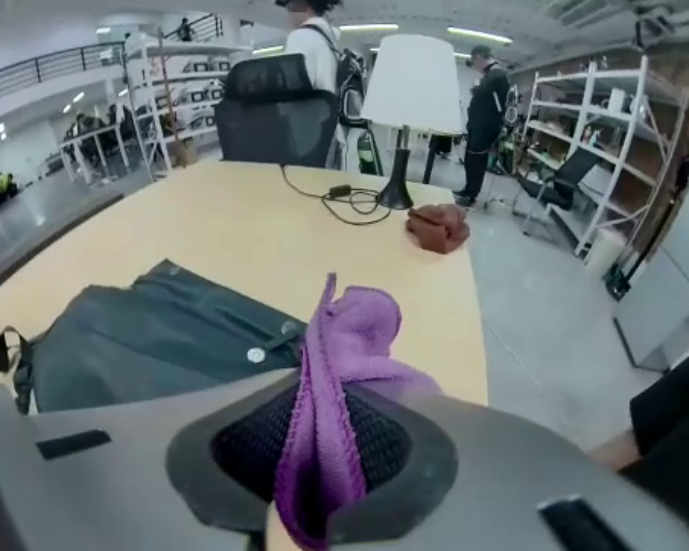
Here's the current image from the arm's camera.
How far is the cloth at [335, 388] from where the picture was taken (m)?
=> 0.09m
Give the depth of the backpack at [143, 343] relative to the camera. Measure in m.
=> 0.18m
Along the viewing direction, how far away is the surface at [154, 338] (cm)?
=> 19cm
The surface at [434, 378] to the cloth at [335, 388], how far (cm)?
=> 19cm
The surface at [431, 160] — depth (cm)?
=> 231cm
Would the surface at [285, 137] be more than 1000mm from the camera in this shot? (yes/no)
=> No
